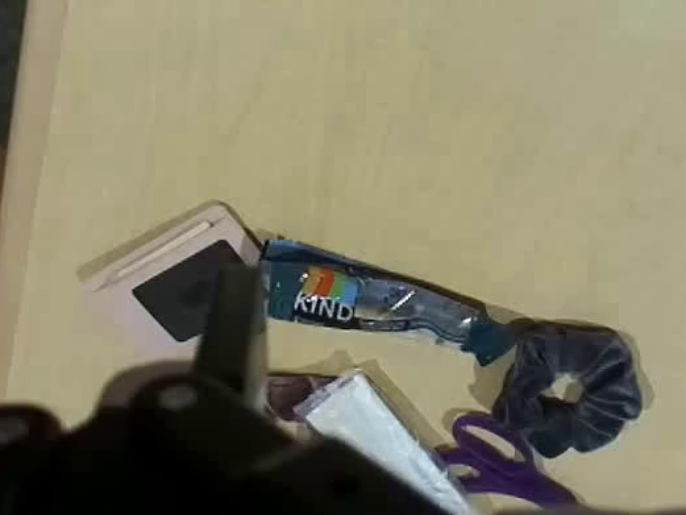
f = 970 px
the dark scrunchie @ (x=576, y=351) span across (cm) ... 8.6
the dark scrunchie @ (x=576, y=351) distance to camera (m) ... 0.605
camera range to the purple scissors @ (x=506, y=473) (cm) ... 67.2
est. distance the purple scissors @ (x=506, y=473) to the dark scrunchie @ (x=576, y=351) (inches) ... 4.8
